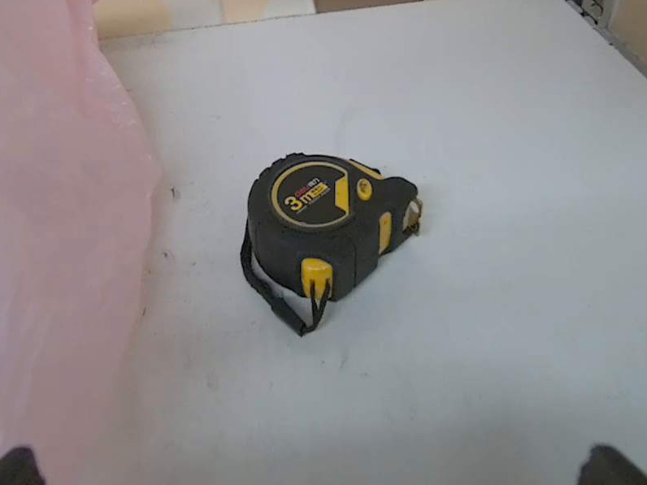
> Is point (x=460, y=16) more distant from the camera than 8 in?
Yes
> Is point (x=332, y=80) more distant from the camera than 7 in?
Yes
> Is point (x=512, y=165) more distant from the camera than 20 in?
No
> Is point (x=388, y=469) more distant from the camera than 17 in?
No
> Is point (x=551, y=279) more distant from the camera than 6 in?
Yes
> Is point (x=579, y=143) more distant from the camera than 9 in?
Yes
